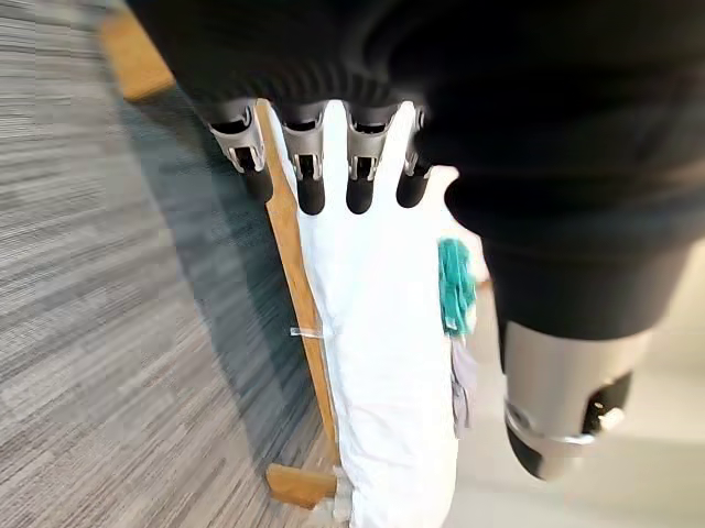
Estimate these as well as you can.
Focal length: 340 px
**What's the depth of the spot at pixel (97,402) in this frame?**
653 millimeters

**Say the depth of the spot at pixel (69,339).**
612 millimeters

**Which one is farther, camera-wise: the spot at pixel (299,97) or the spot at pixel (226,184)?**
the spot at pixel (226,184)

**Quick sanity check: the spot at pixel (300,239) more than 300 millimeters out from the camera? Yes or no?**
yes

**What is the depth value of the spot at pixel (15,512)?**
528 millimeters

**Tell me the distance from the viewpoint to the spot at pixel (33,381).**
559 millimeters

